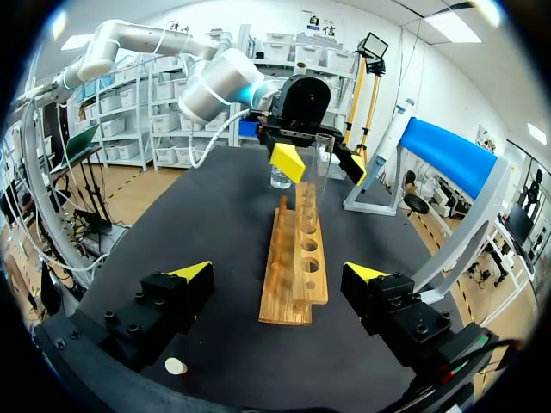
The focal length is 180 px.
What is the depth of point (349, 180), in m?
0.601
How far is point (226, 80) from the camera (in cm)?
26.2
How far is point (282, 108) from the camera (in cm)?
23.0
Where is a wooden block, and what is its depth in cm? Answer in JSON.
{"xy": [311, 275], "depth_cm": 17.6}
